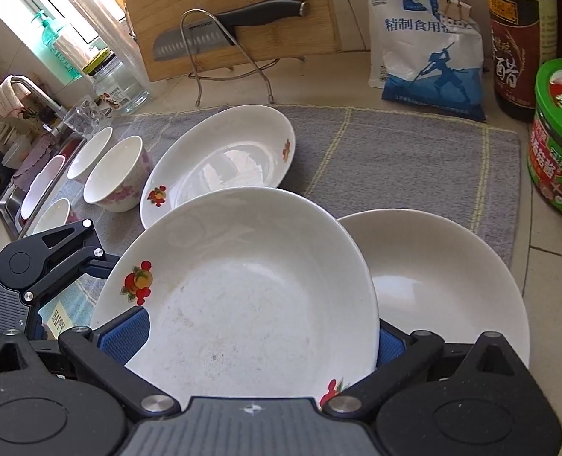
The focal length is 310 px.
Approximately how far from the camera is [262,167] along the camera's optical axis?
0.316m

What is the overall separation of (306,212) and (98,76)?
24.51 inches

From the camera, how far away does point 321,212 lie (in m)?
0.143

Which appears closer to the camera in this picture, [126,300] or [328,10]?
[126,300]

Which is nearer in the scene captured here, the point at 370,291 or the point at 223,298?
the point at 370,291

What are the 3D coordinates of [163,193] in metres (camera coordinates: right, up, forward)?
(-0.133, 0.041, 0.343)

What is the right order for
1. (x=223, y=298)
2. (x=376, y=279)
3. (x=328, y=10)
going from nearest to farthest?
(x=223, y=298) < (x=376, y=279) < (x=328, y=10)

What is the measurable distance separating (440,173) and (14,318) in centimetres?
33.4

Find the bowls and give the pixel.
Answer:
[116, 180]

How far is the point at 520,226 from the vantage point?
0.186m

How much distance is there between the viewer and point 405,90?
0.276 meters

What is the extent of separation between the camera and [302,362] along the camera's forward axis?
0.138 metres

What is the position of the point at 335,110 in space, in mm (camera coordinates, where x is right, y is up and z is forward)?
(61, 127, 327)

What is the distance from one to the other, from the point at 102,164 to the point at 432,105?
423mm

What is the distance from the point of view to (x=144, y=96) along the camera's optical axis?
592 millimetres

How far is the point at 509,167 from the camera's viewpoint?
0.691ft

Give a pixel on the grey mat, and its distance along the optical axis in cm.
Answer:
[391,150], 26.7 cm

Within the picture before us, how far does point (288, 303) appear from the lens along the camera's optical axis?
0.512 ft

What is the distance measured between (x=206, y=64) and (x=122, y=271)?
1.131 feet
